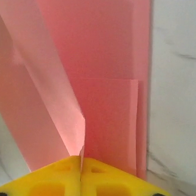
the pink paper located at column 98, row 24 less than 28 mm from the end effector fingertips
no
